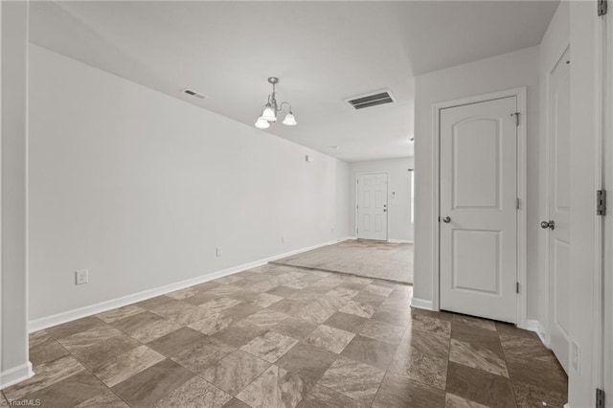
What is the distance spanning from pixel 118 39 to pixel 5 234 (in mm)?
1730

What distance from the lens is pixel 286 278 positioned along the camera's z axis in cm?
391

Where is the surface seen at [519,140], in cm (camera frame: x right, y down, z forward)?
(190, -57, 235)

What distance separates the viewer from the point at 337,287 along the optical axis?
11.3ft

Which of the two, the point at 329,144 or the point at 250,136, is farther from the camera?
the point at 329,144

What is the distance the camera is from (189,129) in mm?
3584

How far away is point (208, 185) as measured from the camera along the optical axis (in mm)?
3836

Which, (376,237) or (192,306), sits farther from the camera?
(376,237)

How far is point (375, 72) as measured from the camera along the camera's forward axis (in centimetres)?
278

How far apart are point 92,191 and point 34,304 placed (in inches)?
42.6

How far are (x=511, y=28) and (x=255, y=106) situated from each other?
2853 millimetres

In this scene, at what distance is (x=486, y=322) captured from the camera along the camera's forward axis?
2432 millimetres

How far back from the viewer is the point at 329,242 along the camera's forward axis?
7.20 m

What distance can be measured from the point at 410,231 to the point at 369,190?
5.59 ft

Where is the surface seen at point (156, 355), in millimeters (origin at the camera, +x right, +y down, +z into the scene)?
(-1086, 1100, 1903)

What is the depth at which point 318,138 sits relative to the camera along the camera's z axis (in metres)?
5.45

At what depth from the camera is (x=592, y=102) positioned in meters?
1.15

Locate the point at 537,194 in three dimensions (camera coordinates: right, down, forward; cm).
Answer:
(202, -8, 229)

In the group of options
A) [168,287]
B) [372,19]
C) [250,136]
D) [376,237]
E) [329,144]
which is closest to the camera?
[372,19]

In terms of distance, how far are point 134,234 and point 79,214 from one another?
1.85ft

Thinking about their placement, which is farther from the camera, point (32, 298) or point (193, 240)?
point (193, 240)

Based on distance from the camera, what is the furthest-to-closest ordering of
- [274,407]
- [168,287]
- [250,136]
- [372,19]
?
1. [250,136]
2. [168,287]
3. [372,19]
4. [274,407]

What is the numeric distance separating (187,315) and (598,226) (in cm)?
301
